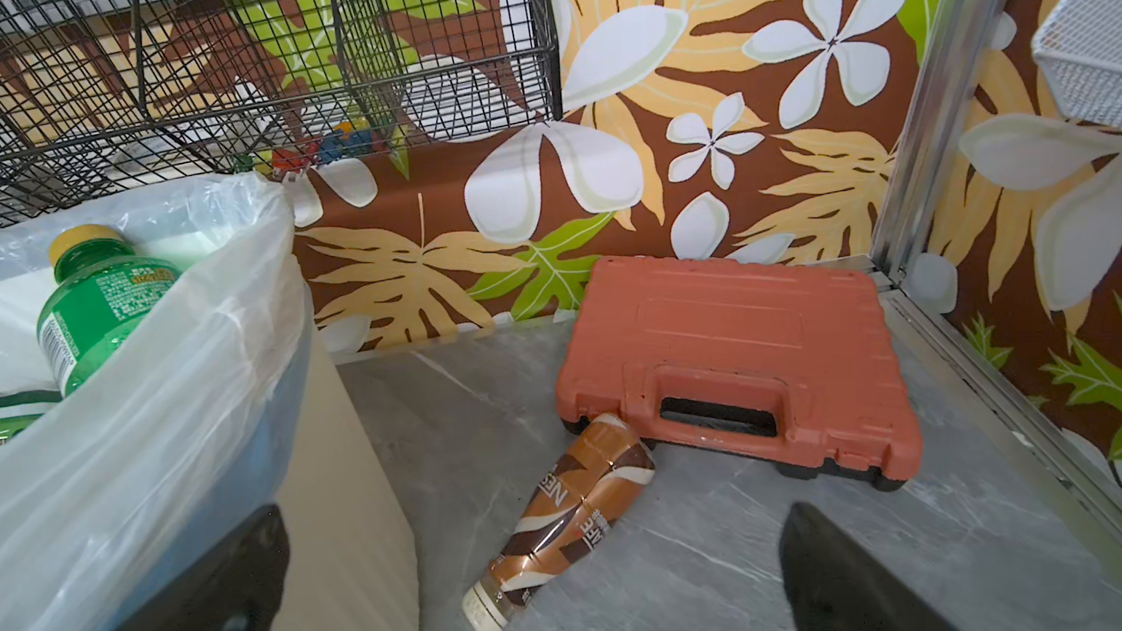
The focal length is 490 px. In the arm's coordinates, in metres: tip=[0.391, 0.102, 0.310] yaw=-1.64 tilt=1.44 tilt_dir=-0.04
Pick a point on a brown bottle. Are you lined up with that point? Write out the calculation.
Brown bottle: pixel (604, 468)
Spot straight below the gripper: below the picture
Error right in the picture ≈ 0.012 m
Error up in the picture ≈ 0.160 m
Picture right, in the arm's axes = (cos(yaw), sin(yaw)) = (cos(-1.64), sin(-1.64)) = (-0.069, -0.998)
Picture up, in the arm's axes = (-sin(yaw), cos(yaw)) = (0.998, -0.069)
Move = error right × picture right + error up × picture up = 0.012 × (-0.069, -0.998) + 0.160 × (0.998, -0.069) = (0.159, -0.023) m
Target = tip + move = (0.391, 0.102) + (0.159, -0.023) = (0.550, 0.079) m
Distance to move = √(0.159² + (-0.023)²) = 0.161 m
Lined up (within 0.02 m)? 0.161 ≥ 0.02, so no
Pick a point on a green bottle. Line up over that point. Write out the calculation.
Green bottle: pixel (114, 283)
Spot straight below the gripper: below the picture
Error right in the picture ≈ -0.180 m
Error up in the picture ≈ 0.120 m
Picture right, in the arm's axes = (cos(yaw), sin(yaw)) = (cos(-1.64), sin(-1.64)) = (-0.069, -0.998)
Picture up, in the arm's axes = (-sin(yaw), cos(yaw)) = (0.998, -0.069)
Move = error right × picture right + error up × picture up = -0.180 × (-0.069, -0.998) + 0.120 × (0.998, -0.069) = (0.132, 0.171) m
Target = tip + move = (0.391, 0.102) + (0.132, 0.171) = (0.523, 0.273) m
Distance to move = √(0.132² + 0.171²) = 0.216 m
Lined up to begin with (within 0.02 m)? 0.216 ≥ 0.02, so no
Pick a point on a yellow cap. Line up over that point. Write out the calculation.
Yellow cap: pixel (89, 231)
Spot straight below the gripper: below the picture
Error right in the picture ≈ -0.224 m
Error up in the picture ≈ 0.164 m
Picture right, in the arm's axes = (cos(yaw), sin(yaw)) = (cos(-1.64), sin(-1.64)) = (-0.069, -0.998)
Picture up, in the arm's axes = (-sin(yaw), cos(yaw)) = (0.998, -0.069)
Move = error right × picture right + error up × picture up = -0.224 × (-0.069, -0.998) + 0.164 × (0.998, -0.069) = (0.179, 0.212) m
Target = tip + move = (0.391, 0.102) + (0.179, 0.212) = (0.570, 0.314) m
Distance to move = √(0.179² + 0.212²) = 0.277 m
Lined up to begin with (within 0.02 m)? 0.277 ≥ 0.02, so no
